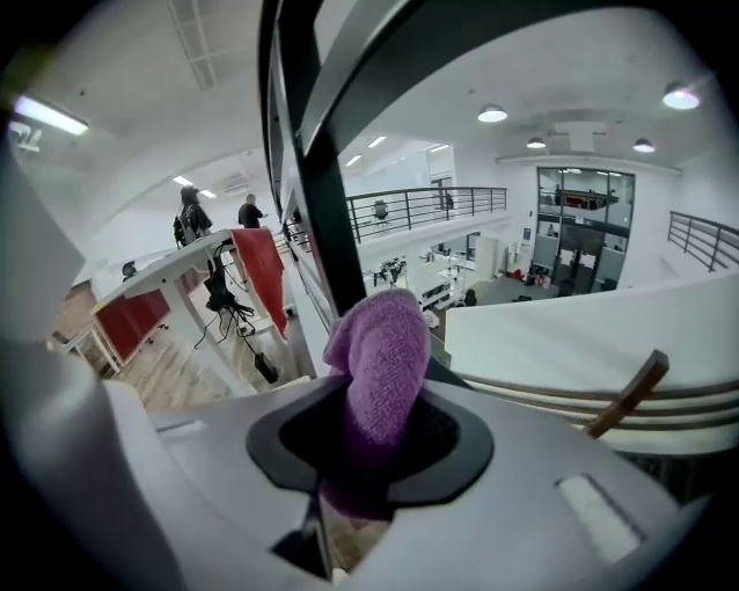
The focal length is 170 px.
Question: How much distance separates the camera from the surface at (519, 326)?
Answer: 1.296 meters

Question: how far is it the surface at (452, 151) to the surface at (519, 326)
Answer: 4.698 meters

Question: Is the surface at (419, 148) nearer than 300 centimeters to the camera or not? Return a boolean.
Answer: false

